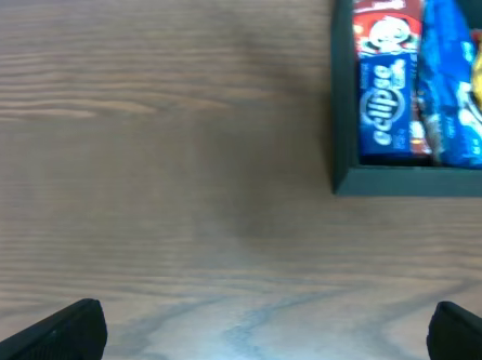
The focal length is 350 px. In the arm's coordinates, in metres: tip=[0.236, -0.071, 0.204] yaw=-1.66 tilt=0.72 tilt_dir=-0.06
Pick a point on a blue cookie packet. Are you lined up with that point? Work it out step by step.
Blue cookie packet: pixel (457, 125)
Where the gripper would land if lowered straight down: (267, 299)
Offset right in the image ≈ 0.142 m
Offset up in the image ≈ 0.127 m
Image right, in the arm's axes = (cos(yaw), sin(yaw)) = (cos(-1.66), sin(-1.66)) = (-0.089, -0.996)
Image up, in the arm's axes = (-sin(yaw), cos(yaw)) = (0.996, -0.089)
Move = offset right * image right + offset up * image up = 0.142 * (-0.089, -0.996) + 0.127 * (0.996, -0.089) = (0.114, -0.153) m
Goal = tip + move = (0.236, -0.071) + (0.114, -0.153) = (0.350, -0.224) m
Length of the move = sqrt(0.114^2 + (-0.153)^2) = 0.191 m
Lined up (within 0.02 m)? 0.191 >= 0.02, so no
